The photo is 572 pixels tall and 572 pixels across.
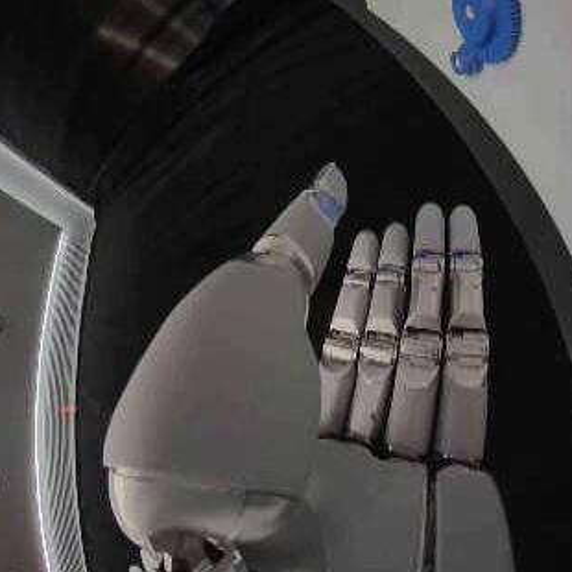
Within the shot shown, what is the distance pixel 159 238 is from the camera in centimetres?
105.5

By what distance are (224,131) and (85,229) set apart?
47.84 inches

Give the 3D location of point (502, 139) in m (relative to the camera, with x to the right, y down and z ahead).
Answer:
(0.167, -0.093, 0.138)

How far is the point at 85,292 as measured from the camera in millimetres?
1285

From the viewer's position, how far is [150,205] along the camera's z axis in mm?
1189

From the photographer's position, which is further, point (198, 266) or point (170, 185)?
point (170, 185)

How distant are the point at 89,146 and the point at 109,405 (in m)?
1.347

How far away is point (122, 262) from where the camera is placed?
1.159 meters

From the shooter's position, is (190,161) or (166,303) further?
(190,161)

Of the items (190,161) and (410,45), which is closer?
(410,45)

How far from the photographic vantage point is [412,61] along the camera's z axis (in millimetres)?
220

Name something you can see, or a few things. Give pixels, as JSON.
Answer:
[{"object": "gear", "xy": [486, 11]}]

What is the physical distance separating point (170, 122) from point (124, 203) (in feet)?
1.664

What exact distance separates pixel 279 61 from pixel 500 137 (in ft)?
4.193

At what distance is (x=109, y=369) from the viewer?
3.149 feet

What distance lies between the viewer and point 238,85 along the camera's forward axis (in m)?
1.171

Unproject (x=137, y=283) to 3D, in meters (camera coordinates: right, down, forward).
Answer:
(-0.681, -0.012, 1.040)

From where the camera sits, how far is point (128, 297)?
104.3cm
